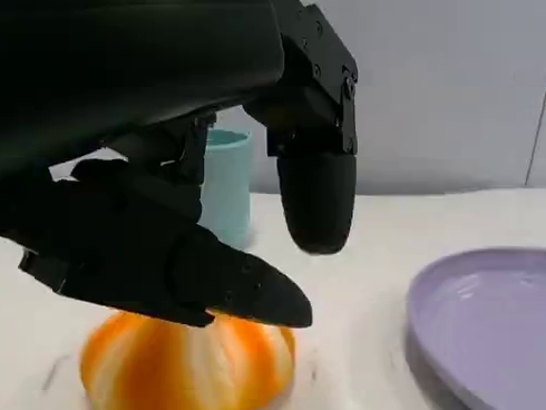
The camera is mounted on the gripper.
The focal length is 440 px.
sensor-to-lavender plate distance ... 0.25 metres.
pixel (487,25) depth estimate ... 0.47 metres.
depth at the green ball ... Not found.
teal mug pixel ... (226,183)
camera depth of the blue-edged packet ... Blue-edged packet not found.
